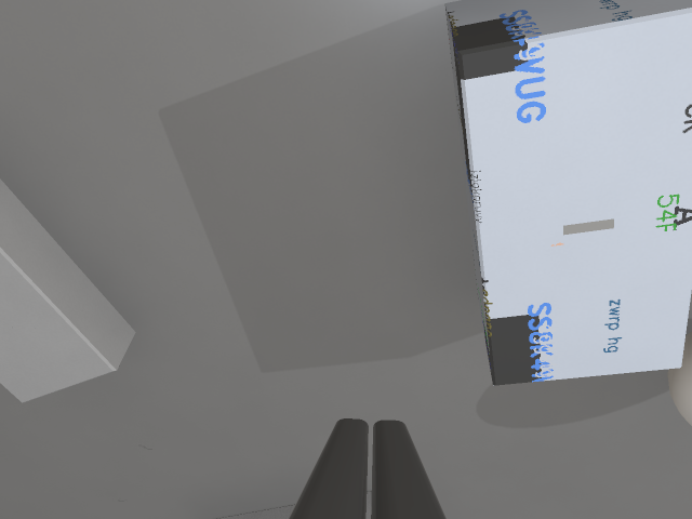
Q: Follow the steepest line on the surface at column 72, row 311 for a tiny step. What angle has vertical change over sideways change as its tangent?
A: 90°.
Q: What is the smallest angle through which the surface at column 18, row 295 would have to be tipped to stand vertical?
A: 90°.
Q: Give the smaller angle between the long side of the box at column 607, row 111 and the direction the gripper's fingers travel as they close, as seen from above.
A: 79°.
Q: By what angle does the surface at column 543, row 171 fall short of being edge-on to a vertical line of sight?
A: 90°.
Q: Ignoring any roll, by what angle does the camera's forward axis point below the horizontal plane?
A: 54°.
